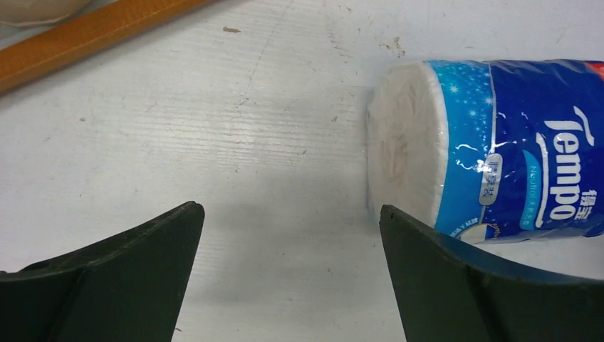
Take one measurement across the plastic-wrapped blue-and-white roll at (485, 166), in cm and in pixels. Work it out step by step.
True size ≈ 8.8 cm
Endpoints: (485, 62), (485, 240)
Apparent size = 240 - 62 = 178 px
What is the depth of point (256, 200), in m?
0.229
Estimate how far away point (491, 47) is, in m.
0.244
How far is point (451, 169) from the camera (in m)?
0.138
